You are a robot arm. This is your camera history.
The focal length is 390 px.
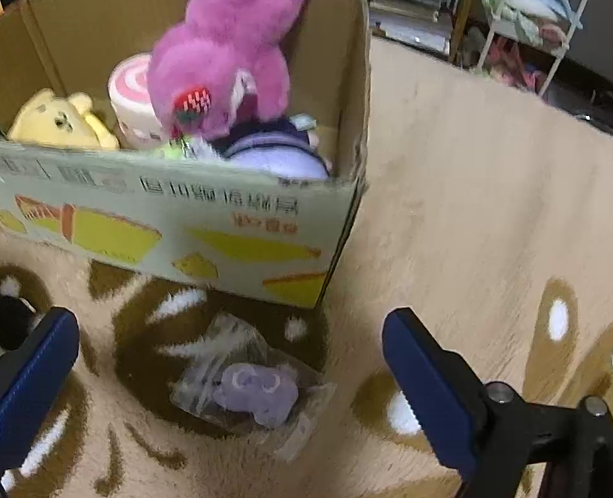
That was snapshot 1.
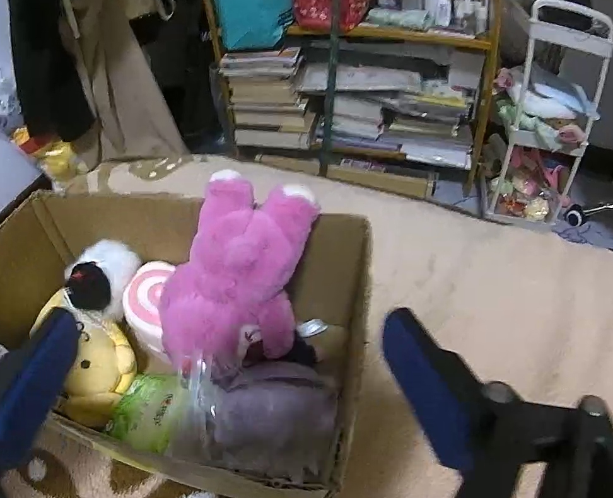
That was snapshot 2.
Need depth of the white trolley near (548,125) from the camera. 26.3 inches
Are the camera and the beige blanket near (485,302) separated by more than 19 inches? no
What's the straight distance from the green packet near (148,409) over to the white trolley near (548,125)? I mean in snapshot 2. 32.8 inches
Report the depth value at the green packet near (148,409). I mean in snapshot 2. 7.5 inches
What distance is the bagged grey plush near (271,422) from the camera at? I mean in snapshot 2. 7.5 inches
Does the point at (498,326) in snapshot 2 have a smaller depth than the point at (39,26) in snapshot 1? no
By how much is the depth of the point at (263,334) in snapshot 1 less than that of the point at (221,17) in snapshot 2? 21.9 inches
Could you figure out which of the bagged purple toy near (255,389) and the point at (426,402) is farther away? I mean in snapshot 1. the bagged purple toy near (255,389)
